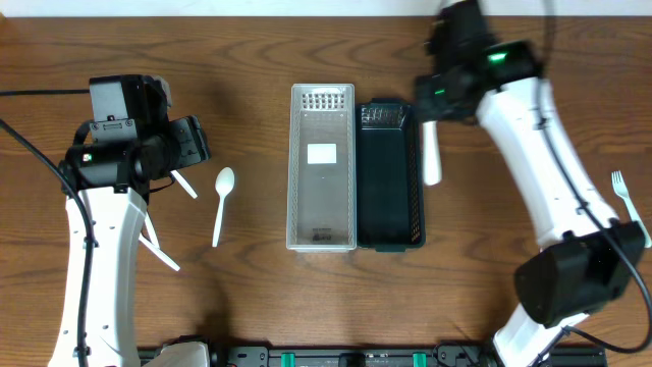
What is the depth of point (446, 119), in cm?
70.9
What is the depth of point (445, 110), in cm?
67.8
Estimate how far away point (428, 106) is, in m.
0.697
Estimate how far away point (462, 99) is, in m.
0.606
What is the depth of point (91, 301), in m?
0.412
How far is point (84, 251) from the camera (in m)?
0.431
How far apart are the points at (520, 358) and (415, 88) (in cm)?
40.7
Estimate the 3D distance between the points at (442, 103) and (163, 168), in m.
0.394
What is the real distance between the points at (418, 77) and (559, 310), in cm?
37.6
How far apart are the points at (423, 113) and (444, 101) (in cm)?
4.8
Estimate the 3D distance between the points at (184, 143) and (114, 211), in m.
0.214
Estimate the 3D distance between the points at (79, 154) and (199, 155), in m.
0.188
